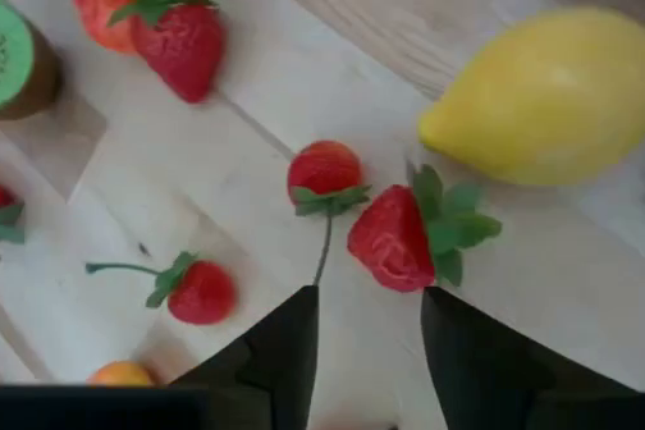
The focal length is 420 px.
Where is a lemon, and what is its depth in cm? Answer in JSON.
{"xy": [562, 90], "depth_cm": 9.6}
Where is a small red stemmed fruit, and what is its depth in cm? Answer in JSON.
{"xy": [325, 169], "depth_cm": 13.6}
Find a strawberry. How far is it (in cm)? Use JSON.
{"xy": [402, 239], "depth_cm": 11.6}
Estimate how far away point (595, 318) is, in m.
0.13
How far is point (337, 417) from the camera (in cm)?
15.7
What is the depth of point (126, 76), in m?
0.18
